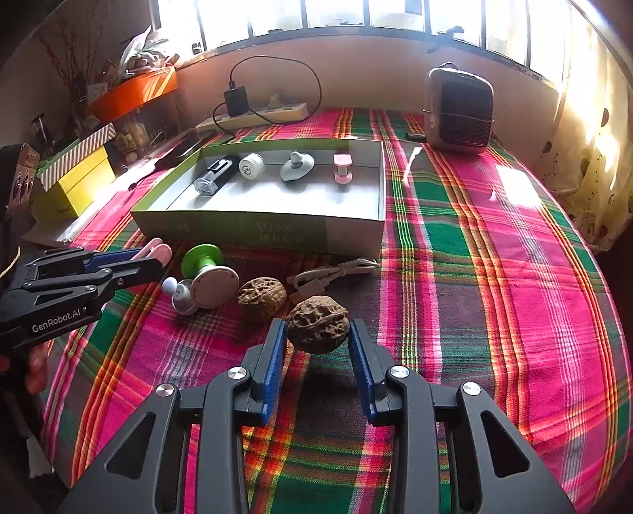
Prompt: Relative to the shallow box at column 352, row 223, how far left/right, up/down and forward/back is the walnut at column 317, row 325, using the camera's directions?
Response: left 0.023 m, then down 0.054 m, then back 0.044 m

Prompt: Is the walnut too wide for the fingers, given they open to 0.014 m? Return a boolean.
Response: true

